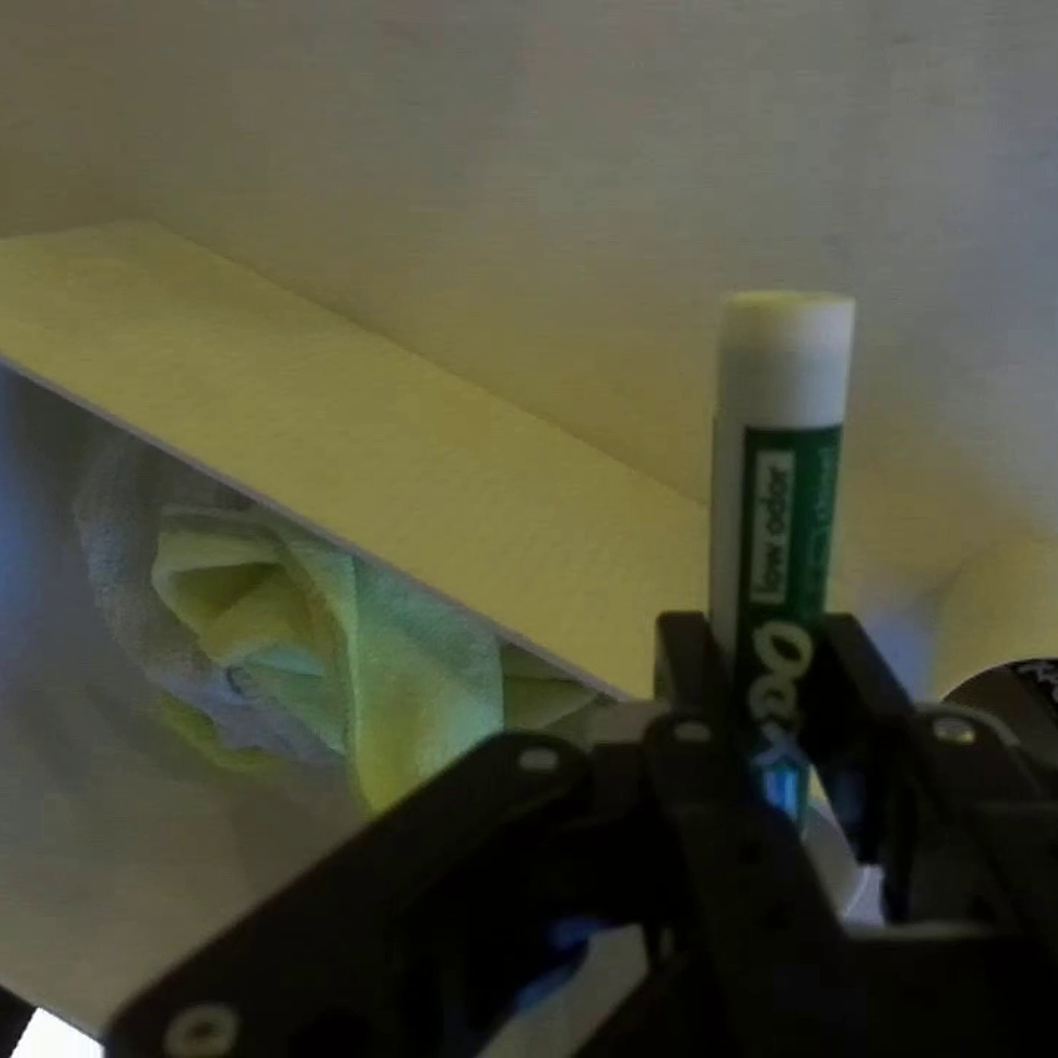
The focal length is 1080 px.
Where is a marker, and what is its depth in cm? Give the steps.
Position in the image: (786, 335)
Edges: (747, 729), (790, 291)
Size in the image = sqrt((790 - 747)**2 + (729 - 291)**2) = 440 px
Real size ~ 6.3 cm
Distance = focal length * real size / size in the image = 1080 * 6.3 / 440 = 15.5 cm
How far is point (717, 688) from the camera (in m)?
0.142
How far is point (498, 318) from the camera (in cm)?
44.4
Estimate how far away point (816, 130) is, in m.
0.379
